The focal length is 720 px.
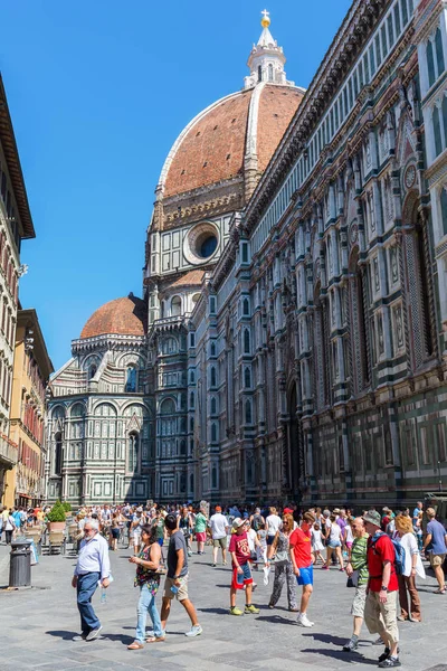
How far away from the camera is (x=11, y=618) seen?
12.3 metres

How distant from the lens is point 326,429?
34094mm

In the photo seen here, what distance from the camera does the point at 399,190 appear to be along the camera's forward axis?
26609 millimetres

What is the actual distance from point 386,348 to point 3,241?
20606 millimetres

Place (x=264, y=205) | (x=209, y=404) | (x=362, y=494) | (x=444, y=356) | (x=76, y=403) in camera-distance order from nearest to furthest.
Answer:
(x=444, y=356) → (x=362, y=494) → (x=264, y=205) → (x=209, y=404) → (x=76, y=403)

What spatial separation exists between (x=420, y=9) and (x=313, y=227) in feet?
45.8

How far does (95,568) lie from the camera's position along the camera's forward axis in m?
10.3

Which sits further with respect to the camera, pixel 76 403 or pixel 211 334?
pixel 76 403

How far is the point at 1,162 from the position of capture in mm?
34844

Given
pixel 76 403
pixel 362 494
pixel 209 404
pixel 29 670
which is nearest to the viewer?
pixel 29 670

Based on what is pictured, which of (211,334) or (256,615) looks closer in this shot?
(256,615)

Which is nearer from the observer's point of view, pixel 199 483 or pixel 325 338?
pixel 325 338

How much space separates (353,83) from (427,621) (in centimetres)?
2612

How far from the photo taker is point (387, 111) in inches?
1107

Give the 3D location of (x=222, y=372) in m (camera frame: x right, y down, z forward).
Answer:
(-0.05, 3.23, 62.19)

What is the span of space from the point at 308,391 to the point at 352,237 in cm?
924

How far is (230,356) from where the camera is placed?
58.9 m

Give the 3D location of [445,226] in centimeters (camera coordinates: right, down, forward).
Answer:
(684, -336, 2222)

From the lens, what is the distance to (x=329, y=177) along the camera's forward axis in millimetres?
34344

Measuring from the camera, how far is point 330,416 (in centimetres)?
3338

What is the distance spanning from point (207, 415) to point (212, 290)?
1142 cm

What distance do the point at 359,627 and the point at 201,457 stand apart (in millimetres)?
60129

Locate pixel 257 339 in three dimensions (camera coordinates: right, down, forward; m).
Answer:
(2.35, 0.27, 49.62)
